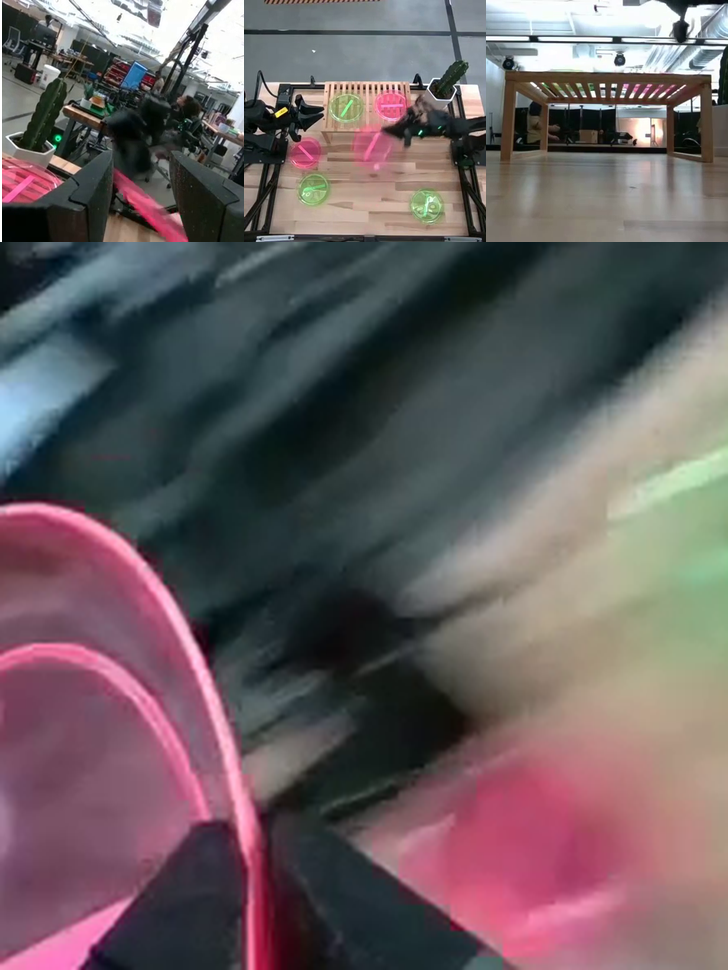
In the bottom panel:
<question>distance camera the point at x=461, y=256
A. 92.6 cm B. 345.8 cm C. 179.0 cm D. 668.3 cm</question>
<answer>A</answer>
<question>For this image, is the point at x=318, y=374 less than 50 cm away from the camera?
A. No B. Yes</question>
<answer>A</answer>
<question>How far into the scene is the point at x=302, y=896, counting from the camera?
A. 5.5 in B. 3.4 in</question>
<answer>B</answer>
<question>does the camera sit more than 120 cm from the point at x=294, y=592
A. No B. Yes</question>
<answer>A</answer>
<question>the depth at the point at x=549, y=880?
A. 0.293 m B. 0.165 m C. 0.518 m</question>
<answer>C</answer>
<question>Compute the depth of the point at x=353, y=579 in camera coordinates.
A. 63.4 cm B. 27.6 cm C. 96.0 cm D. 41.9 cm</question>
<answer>A</answer>
